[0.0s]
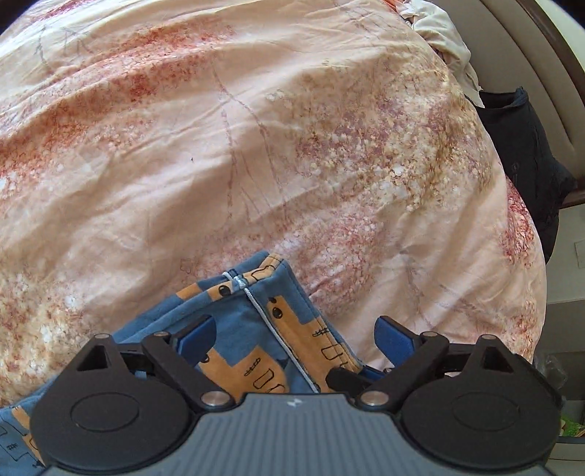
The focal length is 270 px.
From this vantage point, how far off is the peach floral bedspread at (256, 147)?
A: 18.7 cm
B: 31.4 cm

A: 18.7 cm

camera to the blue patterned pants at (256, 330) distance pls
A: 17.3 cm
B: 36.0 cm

A: 17.3 cm

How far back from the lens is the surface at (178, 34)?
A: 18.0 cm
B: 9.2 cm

A: 18.0 cm

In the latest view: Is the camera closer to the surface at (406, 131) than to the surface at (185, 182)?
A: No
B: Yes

A: No

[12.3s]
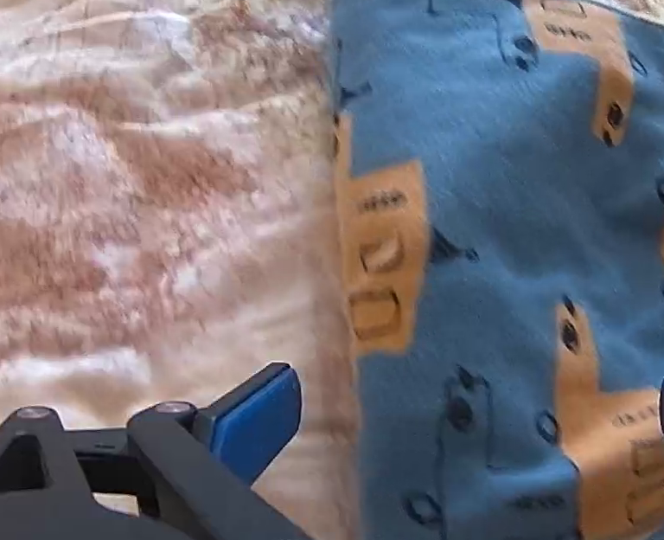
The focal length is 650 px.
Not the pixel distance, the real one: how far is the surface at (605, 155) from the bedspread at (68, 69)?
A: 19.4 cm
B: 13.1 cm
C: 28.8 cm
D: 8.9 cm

A: 19.4 cm

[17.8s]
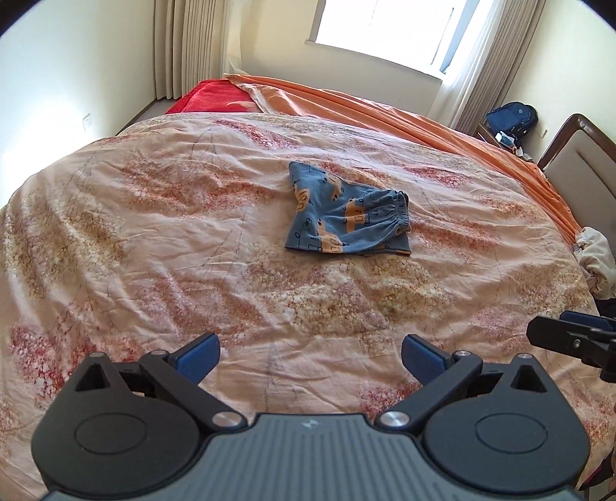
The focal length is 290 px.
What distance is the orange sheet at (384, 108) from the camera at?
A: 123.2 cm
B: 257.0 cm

A: 123.2 cm

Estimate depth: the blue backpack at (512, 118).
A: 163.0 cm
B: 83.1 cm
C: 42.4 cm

A: 163.0 cm

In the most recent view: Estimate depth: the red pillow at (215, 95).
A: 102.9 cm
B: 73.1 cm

A: 102.9 cm

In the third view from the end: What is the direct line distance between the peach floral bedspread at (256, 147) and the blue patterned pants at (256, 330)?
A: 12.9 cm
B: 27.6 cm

A: 12.9 cm

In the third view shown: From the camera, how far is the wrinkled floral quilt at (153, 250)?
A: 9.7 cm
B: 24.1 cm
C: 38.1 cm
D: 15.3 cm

C: 38.1 cm

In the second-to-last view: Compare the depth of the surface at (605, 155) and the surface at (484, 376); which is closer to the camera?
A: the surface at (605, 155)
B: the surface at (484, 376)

B: the surface at (484, 376)

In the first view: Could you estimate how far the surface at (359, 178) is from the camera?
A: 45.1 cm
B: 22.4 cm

B: 22.4 cm

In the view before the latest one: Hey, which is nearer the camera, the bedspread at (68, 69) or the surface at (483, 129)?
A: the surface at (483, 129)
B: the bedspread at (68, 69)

A: the surface at (483, 129)

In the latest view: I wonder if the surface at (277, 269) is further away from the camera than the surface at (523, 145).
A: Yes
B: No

B: No

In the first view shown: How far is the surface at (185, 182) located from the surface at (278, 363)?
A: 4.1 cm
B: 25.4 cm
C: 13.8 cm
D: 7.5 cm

C: 13.8 cm

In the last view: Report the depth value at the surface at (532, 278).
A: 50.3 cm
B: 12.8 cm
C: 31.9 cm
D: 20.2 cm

A: 50.3 cm

